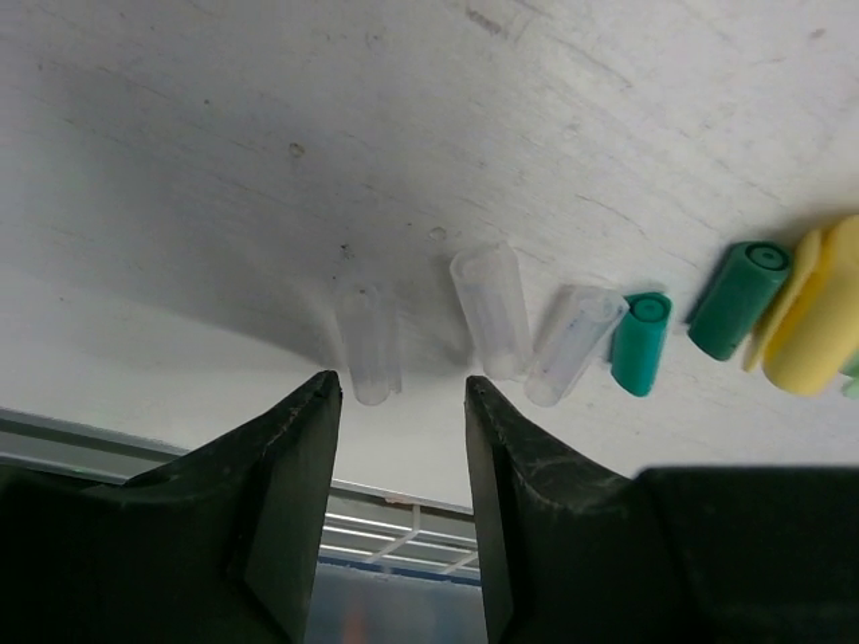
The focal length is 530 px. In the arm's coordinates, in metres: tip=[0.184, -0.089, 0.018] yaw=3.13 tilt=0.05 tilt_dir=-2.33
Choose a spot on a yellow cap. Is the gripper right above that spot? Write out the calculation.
Yellow cap: at (807, 338)
Spot straight below the gripper: (400, 366)
Error right in the picture ~ 0.092 m
Error up in the picture ~ 0.034 m
Picture right, in the arm's axes = (cos(yaw), sin(yaw)) = (cos(3.13), sin(3.13)) = (-1.000, 0.012)
Picture up, in the arm's axes = (-sin(yaw), cos(yaw)) = (-0.012, -1.000)
Move = error right * picture right + error up * picture up = 0.092 * (-1.000, 0.012) + 0.034 * (-0.012, -1.000) = (-0.092, -0.033) m
Goal = tip + move = (0.184, -0.089) + (-0.092, -0.033) = (0.092, -0.122) m
Length of the move = sqrt((-0.092)**2 + (-0.033)**2) = 0.098 m
Lined up (within 0.02 m)? 0.098 >= 0.02, so no
